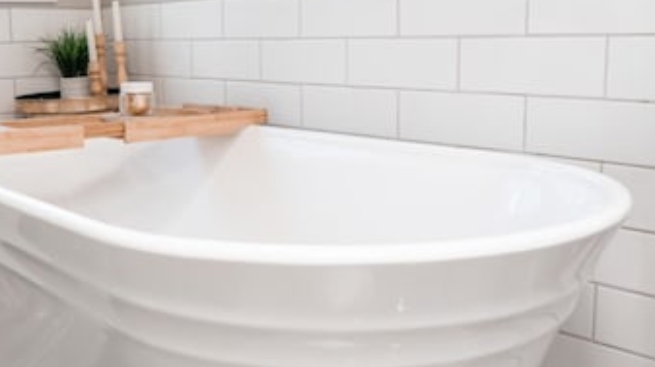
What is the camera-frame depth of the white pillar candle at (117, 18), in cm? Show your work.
Edge pixels: (114, 0), (119, 42)
Physical size across the view ≈ 13.1 cm
Size in pixels = √((119 − 114)² + (42 − 0)²) = 42 px
Focal length ≈ 830 px
Depth = focal length × physical size / size in pixels = 830 × 13.1 / 42 = 258.9 cm
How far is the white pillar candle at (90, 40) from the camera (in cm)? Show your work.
Edge pixels: (88, 19), (93, 63)
Physical size across the view ≈ 14.2 cm
Size in pixels = √((93 − 88)² + (63 − 19)²) = 44 px
Depth = focal length × physical size / size in pixels = 830 × 14.2 / 44 = 267.9 cm
